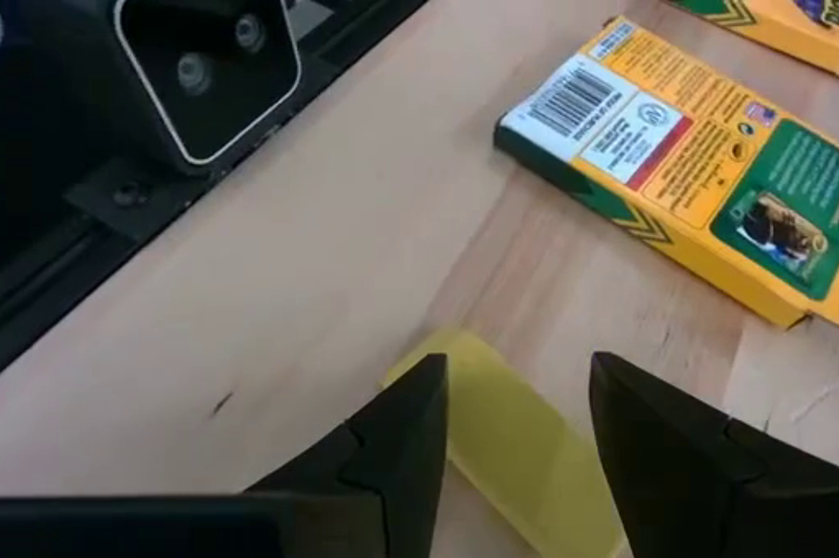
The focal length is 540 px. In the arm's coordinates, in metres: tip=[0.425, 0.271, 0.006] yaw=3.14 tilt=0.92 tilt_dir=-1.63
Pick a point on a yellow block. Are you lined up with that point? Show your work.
Yellow block: pixel (521, 452)
Where the gripper would land if lowered vertically: (522, 395)
Error right in the picture ≈ -0.001 m
Error up in the picture ≈ -0.012 m
Picture right, in the arm's axes = (cos(yaw), sin(yaw)) = (cos(3.14), sin(3.14)) = (-1.000, 0.002)
Picture up, in the arm's axes = (-sin(yaw), cos(yaw)) = (-0.002, -1.000)
Move = error right × picture right + error up × picture up = -0.001 × (-1.000, 0.002) + (-0.012) × (-0.002, -1.000) = (0.001, 0.012) m
Target = tip + move = (0.425, 0.271) + (0.001, 0.012) = (0.426, 0.283) m
Distance to move = √(0.001² + 0.012²) = 0.012 m
Lined up (within 0.02 m)? 0.012 < 0.02, so yes
